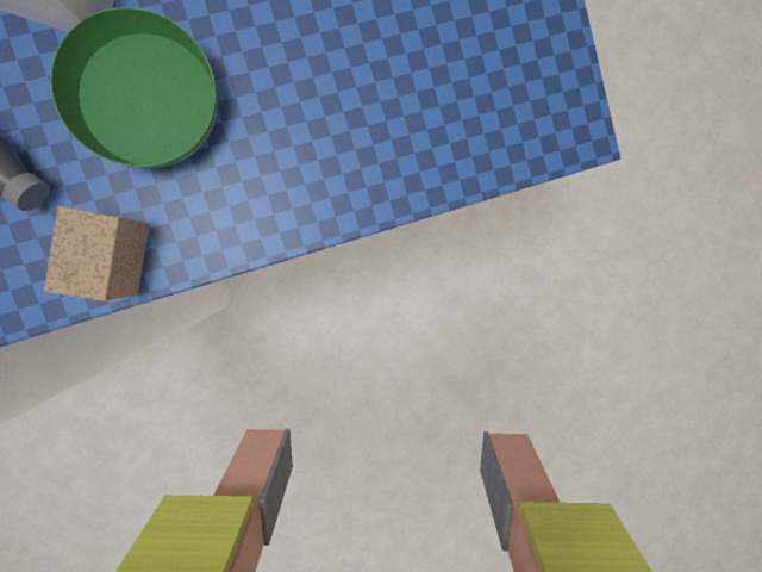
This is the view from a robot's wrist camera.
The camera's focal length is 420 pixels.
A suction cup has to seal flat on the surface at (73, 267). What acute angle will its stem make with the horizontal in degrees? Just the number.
90
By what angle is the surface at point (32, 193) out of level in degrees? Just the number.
89
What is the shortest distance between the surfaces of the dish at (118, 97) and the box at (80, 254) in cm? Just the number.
4.4
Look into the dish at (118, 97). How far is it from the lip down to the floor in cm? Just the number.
2.8
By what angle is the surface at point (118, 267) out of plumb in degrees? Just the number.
0
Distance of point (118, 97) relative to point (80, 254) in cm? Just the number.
15.0
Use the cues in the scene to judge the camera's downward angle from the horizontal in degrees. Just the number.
81
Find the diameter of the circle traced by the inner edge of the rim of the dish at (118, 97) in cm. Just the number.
12.7
